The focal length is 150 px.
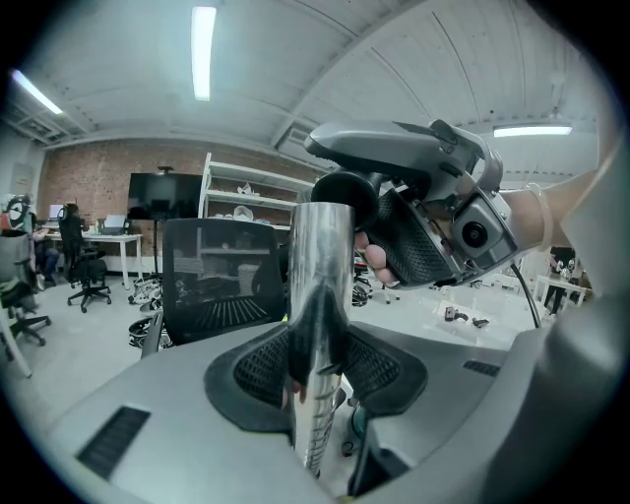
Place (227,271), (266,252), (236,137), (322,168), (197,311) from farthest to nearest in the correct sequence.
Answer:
(322,168)
(236,137)
(266,252)
(227,271)
(197,311)

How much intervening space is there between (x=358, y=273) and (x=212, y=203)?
326.8cm

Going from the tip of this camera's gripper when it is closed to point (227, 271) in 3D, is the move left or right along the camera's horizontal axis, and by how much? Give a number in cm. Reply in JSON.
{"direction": "left", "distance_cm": 37.3}

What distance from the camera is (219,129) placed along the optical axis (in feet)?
7.469

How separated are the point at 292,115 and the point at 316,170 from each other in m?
1.776

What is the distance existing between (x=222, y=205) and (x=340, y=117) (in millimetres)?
2715

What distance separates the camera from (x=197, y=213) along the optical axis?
2.069m

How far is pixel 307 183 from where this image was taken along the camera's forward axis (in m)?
2.788

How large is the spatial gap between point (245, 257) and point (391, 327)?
73.37 inches

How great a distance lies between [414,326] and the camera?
5.344ft

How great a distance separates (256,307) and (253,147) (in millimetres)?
3306

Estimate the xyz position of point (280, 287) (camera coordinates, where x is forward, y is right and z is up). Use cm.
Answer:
(68.6, -16.0, -17.7)

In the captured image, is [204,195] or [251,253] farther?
[204,195]

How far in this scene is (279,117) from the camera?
2.189 metres

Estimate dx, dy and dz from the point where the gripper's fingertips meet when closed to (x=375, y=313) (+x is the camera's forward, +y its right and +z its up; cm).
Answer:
(187.4, 88.2, -86.1)

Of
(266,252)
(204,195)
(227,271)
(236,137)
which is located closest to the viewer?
(227,271)

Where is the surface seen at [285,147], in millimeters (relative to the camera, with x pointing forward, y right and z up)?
(2733, -582, 2155)

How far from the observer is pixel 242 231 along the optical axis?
0.661 metres

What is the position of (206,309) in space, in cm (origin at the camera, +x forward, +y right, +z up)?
(48.5, -41.7, -23.0)

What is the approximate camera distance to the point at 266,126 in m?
2.416

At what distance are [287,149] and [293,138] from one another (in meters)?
0.423

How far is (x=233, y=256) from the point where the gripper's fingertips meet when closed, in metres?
0.617

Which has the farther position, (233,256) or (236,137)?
(236,137)

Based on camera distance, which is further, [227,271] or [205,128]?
[205,128]

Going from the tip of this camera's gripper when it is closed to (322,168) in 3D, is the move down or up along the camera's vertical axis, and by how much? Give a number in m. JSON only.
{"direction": "up", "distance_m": 2.179}

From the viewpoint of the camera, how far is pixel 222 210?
8.521 ft

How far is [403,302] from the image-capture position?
242.3cm
